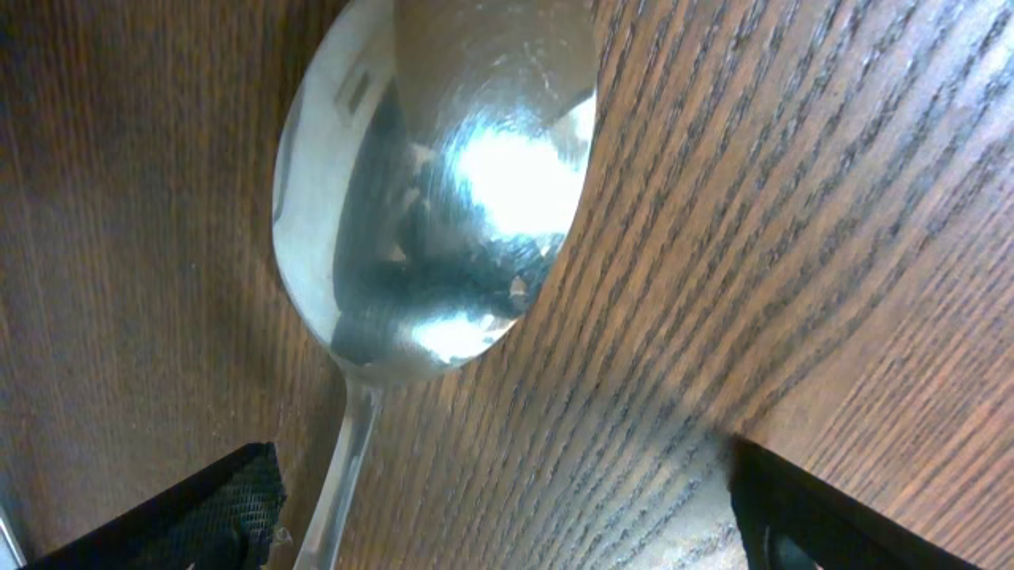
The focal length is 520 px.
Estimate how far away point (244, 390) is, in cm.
10.5
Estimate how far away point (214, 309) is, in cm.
9.7
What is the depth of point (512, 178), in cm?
6.9
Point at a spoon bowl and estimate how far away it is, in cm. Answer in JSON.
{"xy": [436, 176], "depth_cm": 6.8}
